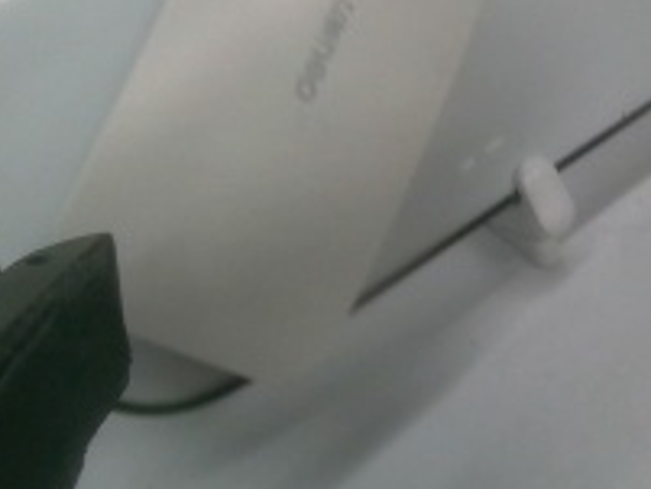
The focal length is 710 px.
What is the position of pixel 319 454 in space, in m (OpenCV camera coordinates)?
(-0.002, 0.054, 0.183)

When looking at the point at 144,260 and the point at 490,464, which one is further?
the point at 490,464

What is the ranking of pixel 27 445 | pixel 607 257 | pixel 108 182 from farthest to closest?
1. pixel 607 257
2. pixel 108 182
3. pixel 27 445

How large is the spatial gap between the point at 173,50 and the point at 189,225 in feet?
0.117

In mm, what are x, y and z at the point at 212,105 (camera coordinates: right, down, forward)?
(-23, -28, 143)

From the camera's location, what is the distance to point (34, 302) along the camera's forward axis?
0.076 m

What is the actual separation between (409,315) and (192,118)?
0.306 feet

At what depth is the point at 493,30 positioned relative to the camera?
18.7 centimetres

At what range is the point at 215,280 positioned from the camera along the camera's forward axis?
0.148 metres

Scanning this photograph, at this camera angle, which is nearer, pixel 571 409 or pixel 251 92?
pixel 251 92

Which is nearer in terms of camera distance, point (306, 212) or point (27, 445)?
point (27, 445)

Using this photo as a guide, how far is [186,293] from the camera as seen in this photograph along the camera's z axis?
0.481 ft

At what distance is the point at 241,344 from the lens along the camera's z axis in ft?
0.506

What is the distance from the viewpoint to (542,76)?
7.65 inches

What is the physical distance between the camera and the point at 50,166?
0.148 meters

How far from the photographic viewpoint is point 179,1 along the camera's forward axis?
0.472ft

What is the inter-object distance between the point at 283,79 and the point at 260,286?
0.044 m

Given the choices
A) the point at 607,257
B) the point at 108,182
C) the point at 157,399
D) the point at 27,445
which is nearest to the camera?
the point at 27,445

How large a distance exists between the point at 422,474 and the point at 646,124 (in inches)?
5.84

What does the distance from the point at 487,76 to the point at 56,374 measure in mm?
145

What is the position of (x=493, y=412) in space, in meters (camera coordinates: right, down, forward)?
(0.044, 0.044, 0.184)

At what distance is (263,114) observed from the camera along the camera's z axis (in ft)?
0.481

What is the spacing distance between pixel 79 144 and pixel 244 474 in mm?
92
